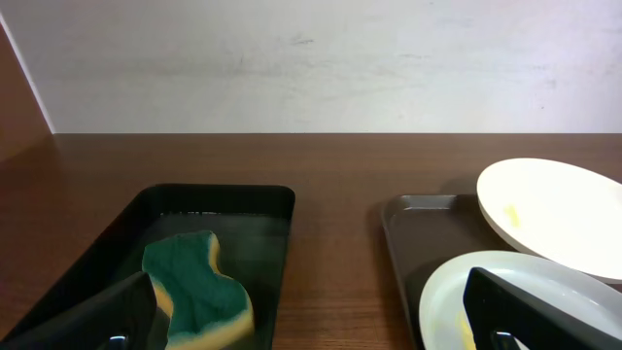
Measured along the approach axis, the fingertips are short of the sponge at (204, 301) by 111mm.
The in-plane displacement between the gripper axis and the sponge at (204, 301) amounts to 85mm to the left and 129mm down.
